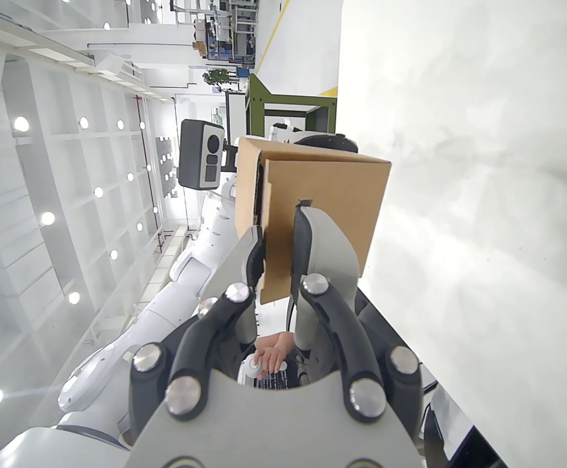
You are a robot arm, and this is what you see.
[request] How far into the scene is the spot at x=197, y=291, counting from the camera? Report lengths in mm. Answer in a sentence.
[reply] Along the camera's viewing axis, the spot at x=197, y=291 is 521 mm out.
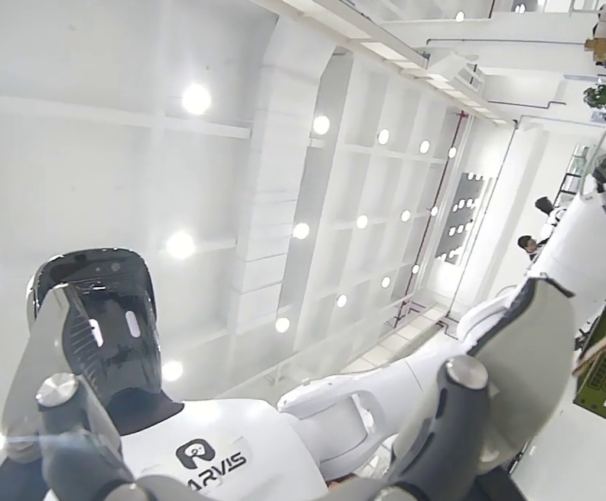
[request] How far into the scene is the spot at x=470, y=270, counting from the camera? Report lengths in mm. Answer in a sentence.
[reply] Along the camera's viewing axis, the spot at x=470, y=270 is 6111 mm out.
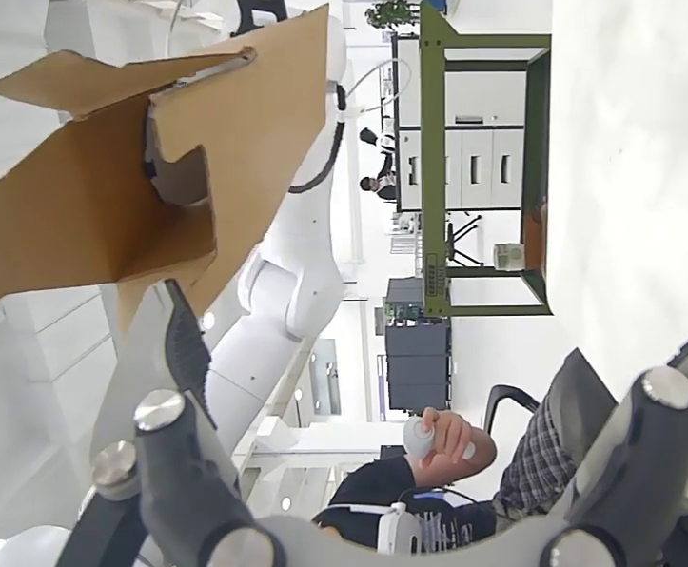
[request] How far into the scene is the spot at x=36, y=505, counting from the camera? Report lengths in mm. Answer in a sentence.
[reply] Along the camera's viewing axis, the spot at x=36, y=505 is 4109 mm out.
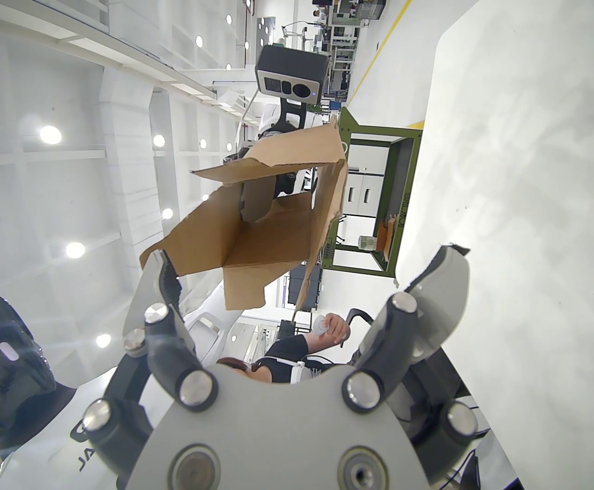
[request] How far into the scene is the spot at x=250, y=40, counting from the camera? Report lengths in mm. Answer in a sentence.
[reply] Along the camera's viewing axis, the spot at x=250, y=40 is 5300 mm out.
